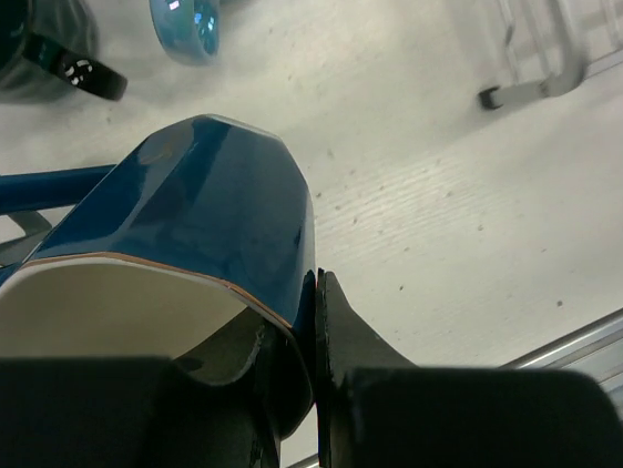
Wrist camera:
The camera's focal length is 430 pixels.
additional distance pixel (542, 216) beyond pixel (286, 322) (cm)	22.4
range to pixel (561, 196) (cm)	31.7
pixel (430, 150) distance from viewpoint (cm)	30.2
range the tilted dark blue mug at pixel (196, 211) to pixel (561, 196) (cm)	30.7
